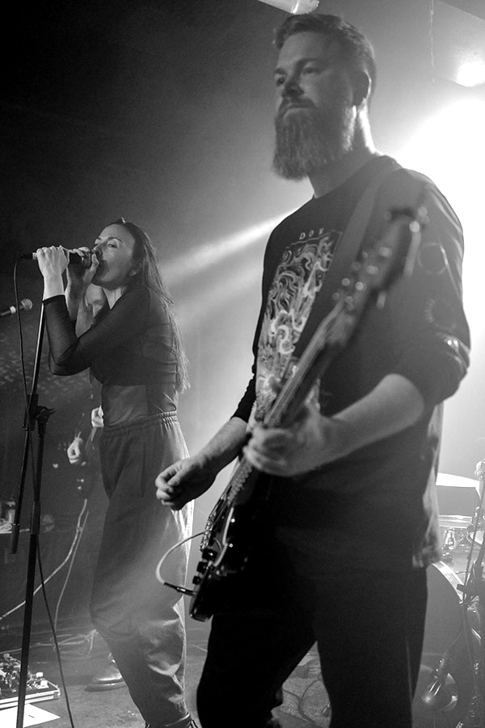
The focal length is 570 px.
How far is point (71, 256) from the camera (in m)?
1.594
